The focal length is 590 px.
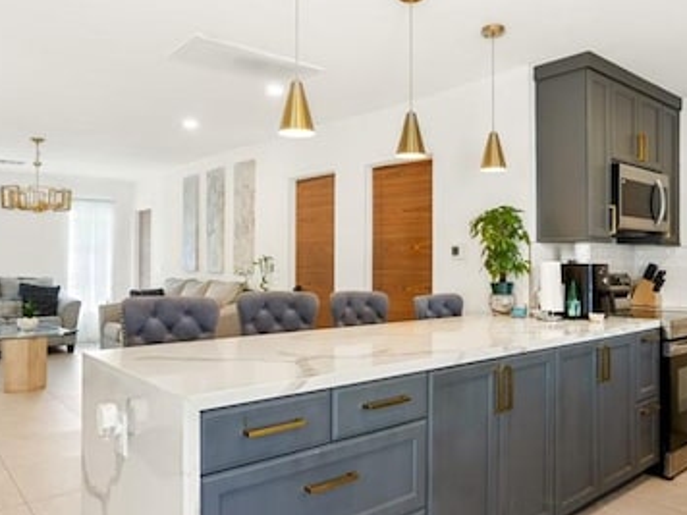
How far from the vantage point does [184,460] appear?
159 centimetres

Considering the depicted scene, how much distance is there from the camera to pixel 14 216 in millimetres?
9200

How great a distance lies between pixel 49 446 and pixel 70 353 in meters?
4.40

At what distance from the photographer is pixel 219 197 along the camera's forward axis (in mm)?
7591

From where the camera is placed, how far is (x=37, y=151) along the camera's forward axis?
291 inches

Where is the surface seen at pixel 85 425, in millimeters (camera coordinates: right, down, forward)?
(-956, 624, 2323)

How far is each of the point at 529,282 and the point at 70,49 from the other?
3.31m

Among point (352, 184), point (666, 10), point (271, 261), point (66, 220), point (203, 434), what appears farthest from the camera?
point (66, 220)

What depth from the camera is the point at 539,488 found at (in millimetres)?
2628

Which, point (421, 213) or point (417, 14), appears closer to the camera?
point (417, 14)

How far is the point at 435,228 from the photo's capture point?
4596 mm

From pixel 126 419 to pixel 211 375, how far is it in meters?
0.32

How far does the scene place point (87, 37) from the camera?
360cm

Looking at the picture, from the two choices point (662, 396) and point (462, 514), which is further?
point (662, 396)

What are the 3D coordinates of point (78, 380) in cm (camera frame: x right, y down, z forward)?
(-274, 127, 645)

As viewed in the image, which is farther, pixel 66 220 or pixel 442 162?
pixel 66 220

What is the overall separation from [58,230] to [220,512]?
29.3 feet

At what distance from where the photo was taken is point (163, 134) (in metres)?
6.40

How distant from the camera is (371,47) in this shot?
11.9 ft

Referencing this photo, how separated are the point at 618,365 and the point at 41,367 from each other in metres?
5.41

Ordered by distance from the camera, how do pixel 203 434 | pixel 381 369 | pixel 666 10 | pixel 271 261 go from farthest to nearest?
1. pixel 271 261
2. pixel 666 10
3. pixel 381 369
4. pixel 203 434

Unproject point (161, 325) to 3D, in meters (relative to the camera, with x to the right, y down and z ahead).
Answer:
(-0.85, 0.32, 2.89)

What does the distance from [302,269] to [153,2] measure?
11.3 feet
